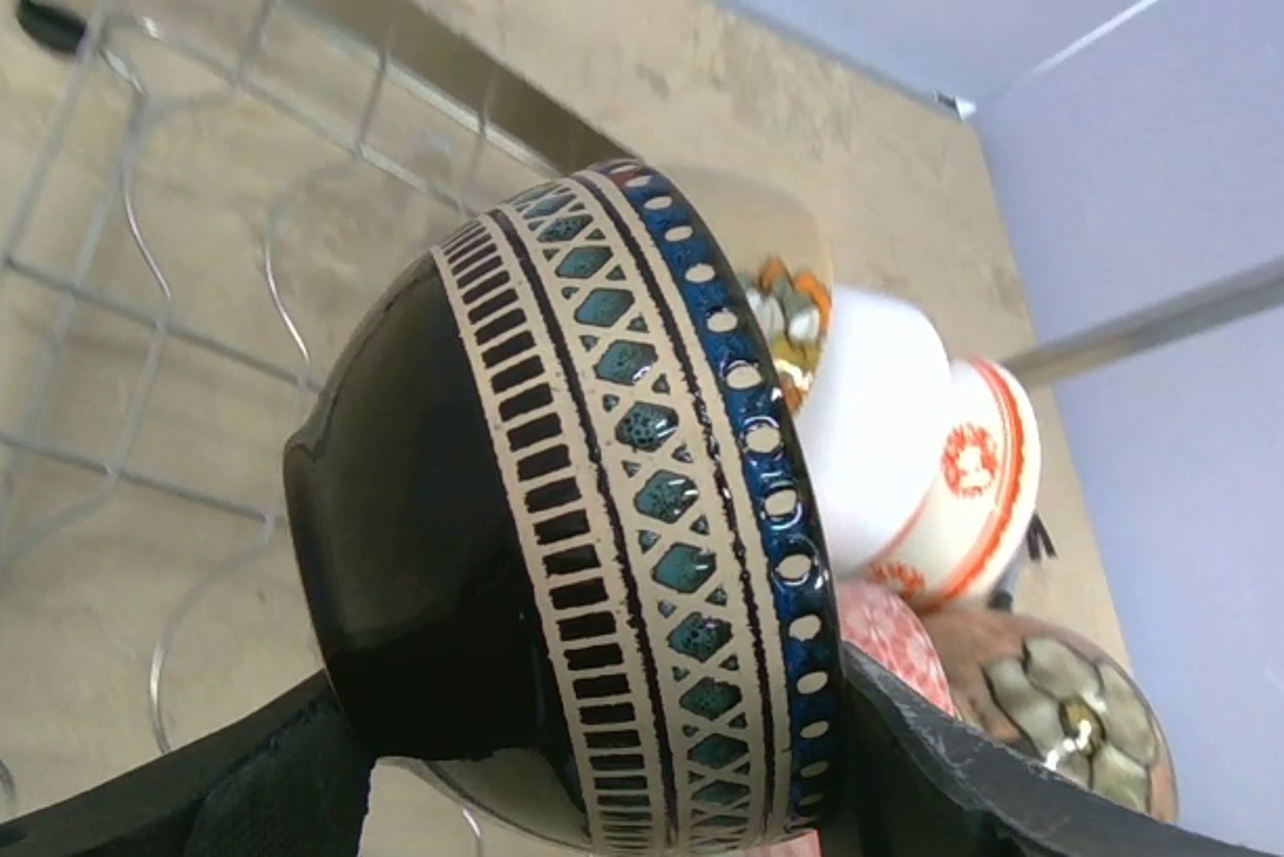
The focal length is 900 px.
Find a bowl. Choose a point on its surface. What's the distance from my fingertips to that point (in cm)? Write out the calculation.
Where the fingertips would meet: at (611, 664), depth: about 14.8 cm
Bowl: at (556, 512), depth: about 10.0 cm
Ahead = object depth - fingertip depth = 10.0 - 14.8 = -4.8 cm
Right of the fingertips: about -0.4 cm
Down from the fingertips: about -2.5 cm
Straight-line distance = sqrt(ahead^2 + right^2 + down^2) = sqrt((-4.8)^2 + (-0.4)^2 + (-2.5)^2) = 5.4 cm
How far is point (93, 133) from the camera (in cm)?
27.1
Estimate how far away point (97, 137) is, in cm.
27.2
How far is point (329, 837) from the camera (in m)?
0.119
